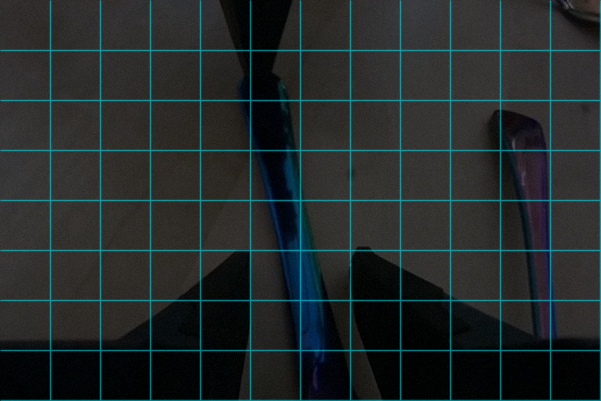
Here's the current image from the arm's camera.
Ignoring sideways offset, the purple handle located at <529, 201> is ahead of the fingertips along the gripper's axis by 24 millimetres.
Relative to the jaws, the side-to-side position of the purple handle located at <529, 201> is 84 millimetres to the right.
